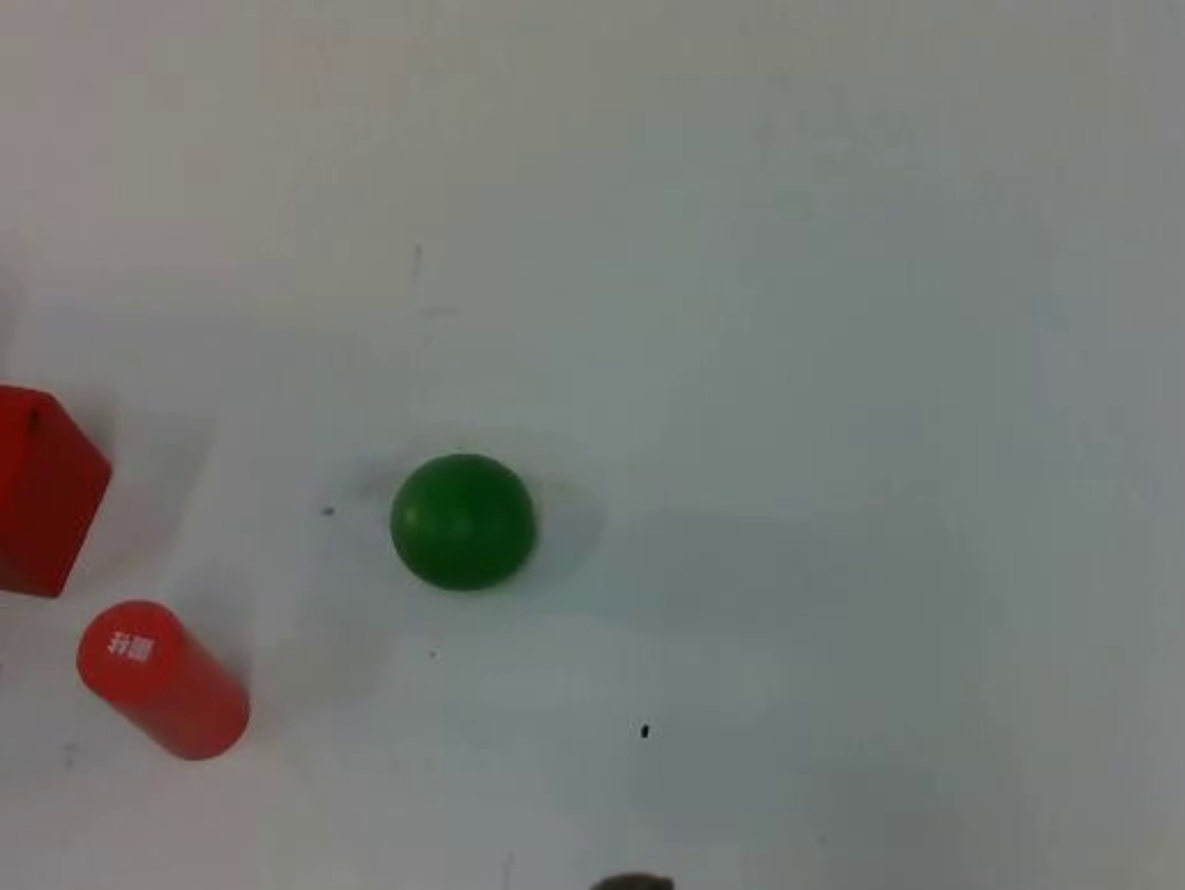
1. Is the width of the ball shorter than 0.1 metres? Format: JSON
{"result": true}
2. With respect to the ball at (464, 519), what is the relative position of the cube at (47, 489) along the camera's left/right, up/down and forward/back axes? Report lengths in m. Use signs: + is right and down and forward. Format: JSON
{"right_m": -0.131, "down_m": -0.010, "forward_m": 0.011}
3. To get to the cylinder, does the cube at (47, 489) need to travel up or down in the frame? Format: JSON
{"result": "down"}
4. When the cylinder is moved to the ball, does it go right or left in the photo? Format: JSON
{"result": "right"}
